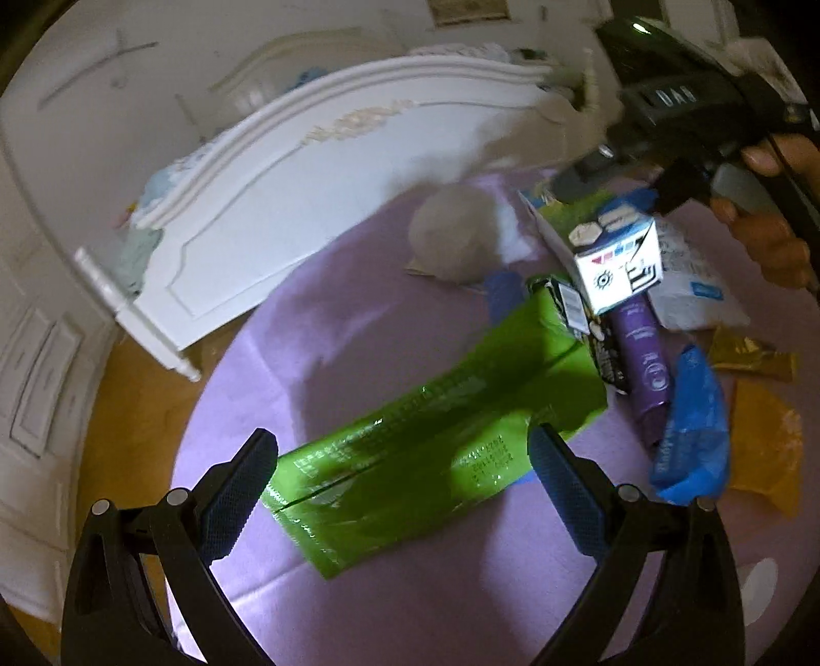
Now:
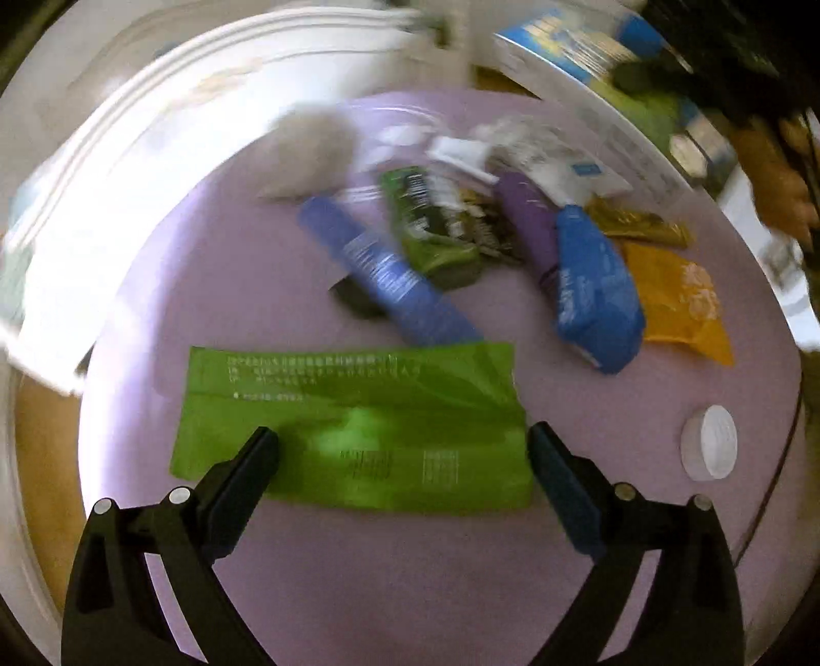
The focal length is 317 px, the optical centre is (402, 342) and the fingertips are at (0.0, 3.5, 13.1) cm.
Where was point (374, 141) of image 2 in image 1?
[522, 231]
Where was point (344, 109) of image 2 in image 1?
[493, 187]
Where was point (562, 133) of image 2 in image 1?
[691, 244]
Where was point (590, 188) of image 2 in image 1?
[712, 313]
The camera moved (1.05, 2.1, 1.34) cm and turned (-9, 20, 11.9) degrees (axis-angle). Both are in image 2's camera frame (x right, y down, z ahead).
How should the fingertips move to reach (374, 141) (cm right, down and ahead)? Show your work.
In image 1: (522, 231)
Lens distortion: too large to triangulate
Depth by eye ≈ 17.7 cm
Right of the camera ≈ -1.9 cm
Down from the camera ≈ -13.2 cm
From the fingertips = (right, down, depth) - fingertips = (-1.9, -13.2, 17.7) - (0.0, 3.5, 13.1) = (-1.9, -16.7, 4.6) cm
If I closed now, would that point be between the fingertips? no
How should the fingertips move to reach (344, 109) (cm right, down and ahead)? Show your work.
In image 1: (493, 187)
Lens distortion: too large to triangulate
Depth by eye ≈ 20.1 cm
Right of the camera ≈ -4.7 cm
Down from the camera ≈ -18.8 cm
From the fingertips = (right, down, depth) - fingertips = (-4.7, -18.8, 20.1) - (0.0, 3.5, 13.1) = (-4.7, -22.3, 7.0) cm
If I closed now, would that point be between the fingertips? no
